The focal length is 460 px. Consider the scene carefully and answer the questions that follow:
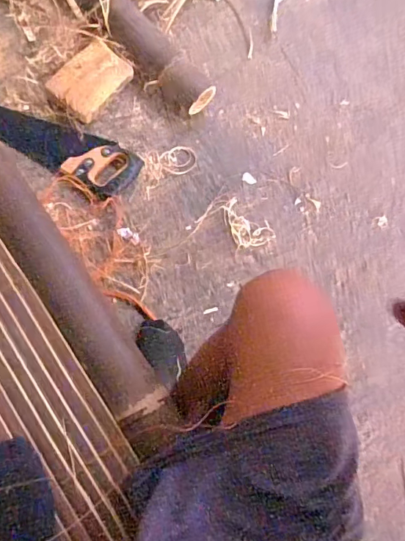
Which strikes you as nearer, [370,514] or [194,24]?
[370,514]

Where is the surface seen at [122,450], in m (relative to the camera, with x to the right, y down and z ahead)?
(-0.093, 0.205, 0.517)

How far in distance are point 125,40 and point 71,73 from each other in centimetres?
14.5

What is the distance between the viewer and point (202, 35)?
106.3cm

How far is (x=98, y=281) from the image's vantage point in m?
0.904

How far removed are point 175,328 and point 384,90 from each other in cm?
75.0

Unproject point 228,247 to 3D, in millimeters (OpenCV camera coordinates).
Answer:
(51, -48, 954)

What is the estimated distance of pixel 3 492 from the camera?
0.477 meters

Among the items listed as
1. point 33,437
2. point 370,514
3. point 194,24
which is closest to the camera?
point 33,437

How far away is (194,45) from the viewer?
105.7 cm

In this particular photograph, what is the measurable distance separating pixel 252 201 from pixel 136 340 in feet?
1.270

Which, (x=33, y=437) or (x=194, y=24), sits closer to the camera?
(x=33, y=437)

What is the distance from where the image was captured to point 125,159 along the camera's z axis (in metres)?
0.936

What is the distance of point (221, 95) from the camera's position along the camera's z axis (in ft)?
3.401

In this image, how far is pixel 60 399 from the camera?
522 mm

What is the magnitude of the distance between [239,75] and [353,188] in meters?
0.364

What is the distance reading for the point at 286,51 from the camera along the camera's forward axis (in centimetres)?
107.5

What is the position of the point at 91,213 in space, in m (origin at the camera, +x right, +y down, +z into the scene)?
(-0.229, -0.116, 0.909)

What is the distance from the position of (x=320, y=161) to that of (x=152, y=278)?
1.521ft

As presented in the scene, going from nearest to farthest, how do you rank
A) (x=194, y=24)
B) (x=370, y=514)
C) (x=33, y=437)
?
(x=33, y=437) → (x=370, y=514) → (x=194, y=24)

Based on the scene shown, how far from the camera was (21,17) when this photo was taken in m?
0.960

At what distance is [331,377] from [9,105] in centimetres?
85.5

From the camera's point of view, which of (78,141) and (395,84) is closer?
(78,141)
